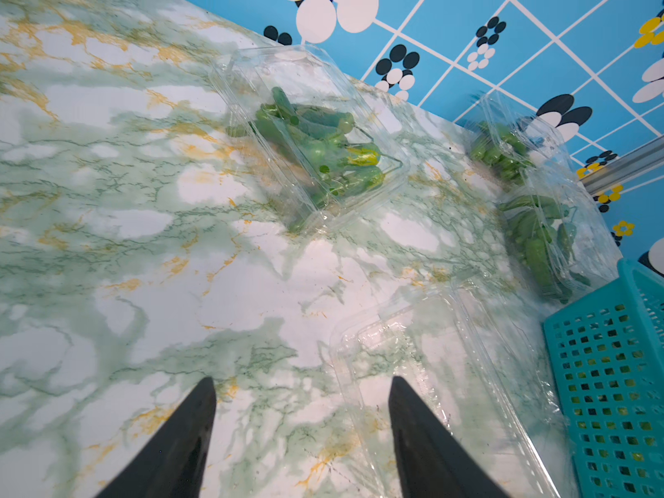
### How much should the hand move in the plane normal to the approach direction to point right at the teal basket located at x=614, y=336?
The gripper should go 0.317m to the right and 0.124m down.

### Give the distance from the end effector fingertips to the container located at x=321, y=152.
That's about 0.193m.

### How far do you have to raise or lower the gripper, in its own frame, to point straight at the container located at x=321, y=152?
The up/down move of the end effector in its own frame that lines it up with the container located at x=321, y=152 is 0.036m up.

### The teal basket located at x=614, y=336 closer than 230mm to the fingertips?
nope

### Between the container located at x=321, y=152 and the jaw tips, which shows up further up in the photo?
The container located at x=321, y=152 is further up in the photo.

